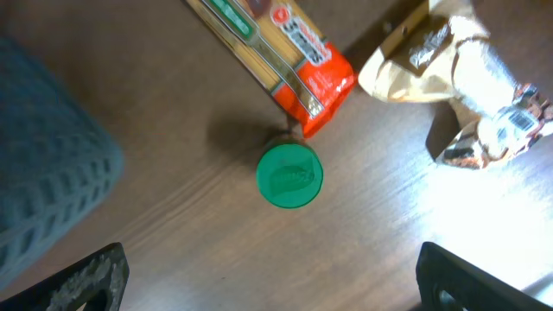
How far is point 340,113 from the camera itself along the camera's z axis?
34.0 centimetres

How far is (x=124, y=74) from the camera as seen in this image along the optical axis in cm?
33.6

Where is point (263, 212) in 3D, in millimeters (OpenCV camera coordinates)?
(-13, 76, 368)

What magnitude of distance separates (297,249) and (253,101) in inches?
8.04

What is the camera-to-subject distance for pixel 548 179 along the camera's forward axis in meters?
0.353

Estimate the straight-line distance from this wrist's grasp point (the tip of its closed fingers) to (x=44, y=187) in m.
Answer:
0.218

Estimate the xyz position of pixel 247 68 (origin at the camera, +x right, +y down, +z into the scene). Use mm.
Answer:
(-31, -102, 332)

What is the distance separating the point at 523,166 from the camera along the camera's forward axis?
13.79 inches

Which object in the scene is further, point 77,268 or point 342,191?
point 342,191

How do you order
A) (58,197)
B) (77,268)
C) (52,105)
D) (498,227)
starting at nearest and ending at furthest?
1. (77,268)
2. (58,197)
3. (52,105)
4. (498,227)

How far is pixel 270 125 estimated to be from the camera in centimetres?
34.5

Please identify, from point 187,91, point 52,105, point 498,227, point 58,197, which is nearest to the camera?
point 58,197

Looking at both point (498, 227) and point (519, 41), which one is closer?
point (519, 41)

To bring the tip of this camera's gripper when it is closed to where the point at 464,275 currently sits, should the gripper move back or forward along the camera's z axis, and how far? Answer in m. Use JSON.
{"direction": "back", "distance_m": 0.023}

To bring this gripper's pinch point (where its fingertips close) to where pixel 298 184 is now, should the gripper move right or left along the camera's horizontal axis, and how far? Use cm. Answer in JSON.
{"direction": "right", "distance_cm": 2.4}

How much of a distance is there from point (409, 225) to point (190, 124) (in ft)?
1.025

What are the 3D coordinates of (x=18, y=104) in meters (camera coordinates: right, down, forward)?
(-0.218, -0.043, 0.236)

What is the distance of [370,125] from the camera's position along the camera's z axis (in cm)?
34.3

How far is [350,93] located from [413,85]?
2.71 inches

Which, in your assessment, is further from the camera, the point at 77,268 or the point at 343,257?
the point at 343,257

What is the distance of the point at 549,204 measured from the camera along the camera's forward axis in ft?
1.182

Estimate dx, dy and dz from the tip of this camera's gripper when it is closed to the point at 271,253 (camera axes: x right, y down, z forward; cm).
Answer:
(-0.3, 9.9, 28.6)

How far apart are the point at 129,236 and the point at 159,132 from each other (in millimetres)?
152

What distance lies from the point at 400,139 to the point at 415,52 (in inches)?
4.06

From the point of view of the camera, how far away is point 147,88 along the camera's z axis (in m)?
0.339

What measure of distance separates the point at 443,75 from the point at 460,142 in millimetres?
81

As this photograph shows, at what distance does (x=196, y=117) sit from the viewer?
345 millimetres
